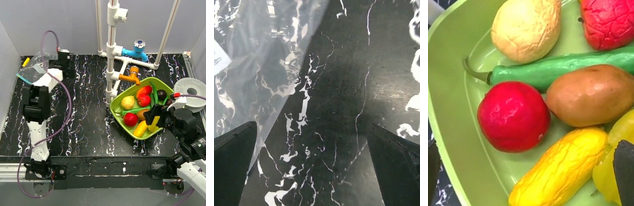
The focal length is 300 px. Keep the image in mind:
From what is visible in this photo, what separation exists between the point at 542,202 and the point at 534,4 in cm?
19.9

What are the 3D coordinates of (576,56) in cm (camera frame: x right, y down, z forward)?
(4.8, -5.0, 32.7)

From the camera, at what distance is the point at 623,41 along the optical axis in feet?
1.009

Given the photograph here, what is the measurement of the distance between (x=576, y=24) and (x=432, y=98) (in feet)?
0.611

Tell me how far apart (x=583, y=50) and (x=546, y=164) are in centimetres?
14.1

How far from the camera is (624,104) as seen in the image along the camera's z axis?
0.277 meters

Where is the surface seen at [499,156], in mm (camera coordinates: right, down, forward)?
(-36, 61, 347)

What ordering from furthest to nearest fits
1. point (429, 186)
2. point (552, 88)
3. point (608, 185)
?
point (552, 88)
point (608, 185)
point (429, 186)

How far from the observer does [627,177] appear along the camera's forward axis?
0.414 feet

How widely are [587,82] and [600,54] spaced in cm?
6.2

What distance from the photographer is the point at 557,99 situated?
28.2 cm

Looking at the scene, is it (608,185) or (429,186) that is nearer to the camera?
(429,186)

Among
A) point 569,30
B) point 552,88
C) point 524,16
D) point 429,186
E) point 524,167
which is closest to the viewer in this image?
point 429,186

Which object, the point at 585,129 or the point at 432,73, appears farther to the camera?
the point at 432,73

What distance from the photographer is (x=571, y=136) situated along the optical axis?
0.963 feet

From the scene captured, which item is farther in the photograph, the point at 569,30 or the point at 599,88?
the point at 569,30

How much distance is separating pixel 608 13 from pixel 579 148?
0.432ft

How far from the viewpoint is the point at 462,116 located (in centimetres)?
34.5

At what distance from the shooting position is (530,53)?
12.93 inches

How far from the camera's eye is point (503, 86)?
1.007 ft

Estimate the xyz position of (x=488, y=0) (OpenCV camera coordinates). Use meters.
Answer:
(-0.048, -0.115, 0.345)

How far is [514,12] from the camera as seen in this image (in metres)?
0.318
